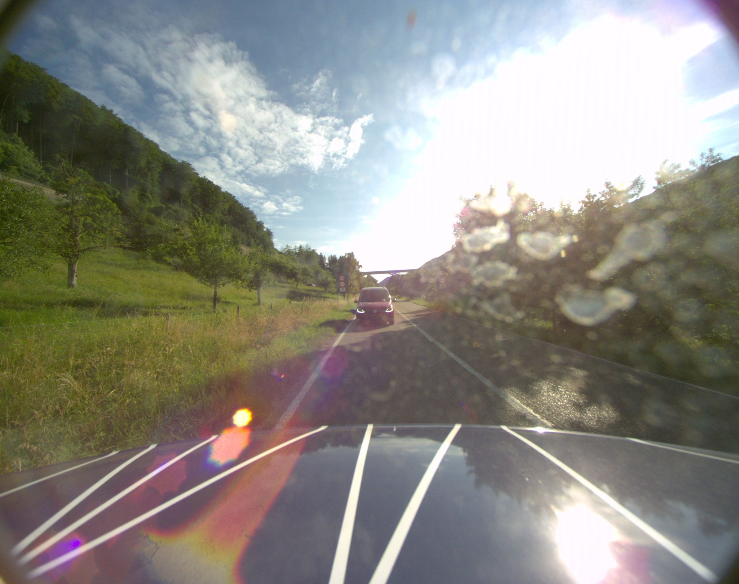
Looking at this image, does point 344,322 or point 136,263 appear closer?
point 344,322

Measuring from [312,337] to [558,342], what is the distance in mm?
7346

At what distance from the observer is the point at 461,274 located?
17.2 metres

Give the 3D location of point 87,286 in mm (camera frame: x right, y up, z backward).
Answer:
(-17879, 547, -16345)

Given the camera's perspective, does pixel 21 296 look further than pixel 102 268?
No

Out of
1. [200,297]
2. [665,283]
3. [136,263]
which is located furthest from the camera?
[136,263]

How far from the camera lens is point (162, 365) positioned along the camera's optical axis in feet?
15.1

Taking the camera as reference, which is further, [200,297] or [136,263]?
[136,263]

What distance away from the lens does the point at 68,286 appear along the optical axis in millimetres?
15331

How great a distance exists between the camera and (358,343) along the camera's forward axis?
336 inches

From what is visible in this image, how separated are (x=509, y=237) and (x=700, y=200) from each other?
6478 mm

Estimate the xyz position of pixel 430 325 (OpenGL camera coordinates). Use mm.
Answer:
(2776, -1414, -12088)

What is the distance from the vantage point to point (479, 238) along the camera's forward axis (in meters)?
14.4

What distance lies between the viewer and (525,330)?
30.1ft

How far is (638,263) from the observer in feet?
24.8

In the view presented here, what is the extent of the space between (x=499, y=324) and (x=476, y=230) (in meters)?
5.75

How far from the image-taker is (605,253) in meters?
8.90

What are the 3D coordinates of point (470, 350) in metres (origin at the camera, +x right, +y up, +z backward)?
(2.73, -1.50, -7.09)

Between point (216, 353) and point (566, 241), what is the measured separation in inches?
442

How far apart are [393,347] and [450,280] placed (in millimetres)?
12873

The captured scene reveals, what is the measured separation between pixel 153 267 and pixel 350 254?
29.3m

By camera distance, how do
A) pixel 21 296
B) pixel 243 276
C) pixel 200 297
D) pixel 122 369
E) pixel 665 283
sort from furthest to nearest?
1. pixel 200 297
2. pixel 243 276
3. pixel 21 296
4. pixel 665 283
5. pixel 122 369

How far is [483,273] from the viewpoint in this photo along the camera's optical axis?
14.4 meters
